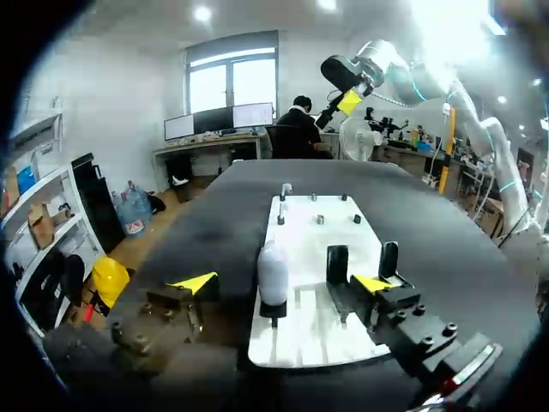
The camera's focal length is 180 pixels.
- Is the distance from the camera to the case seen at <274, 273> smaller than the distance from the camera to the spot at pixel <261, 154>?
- Yes
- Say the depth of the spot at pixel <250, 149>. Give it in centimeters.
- 223.1 centimeters
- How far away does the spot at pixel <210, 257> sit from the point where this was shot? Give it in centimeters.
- 21.7 centimeters
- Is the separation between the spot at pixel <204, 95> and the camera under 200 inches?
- Yes
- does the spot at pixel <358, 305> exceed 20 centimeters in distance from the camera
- No
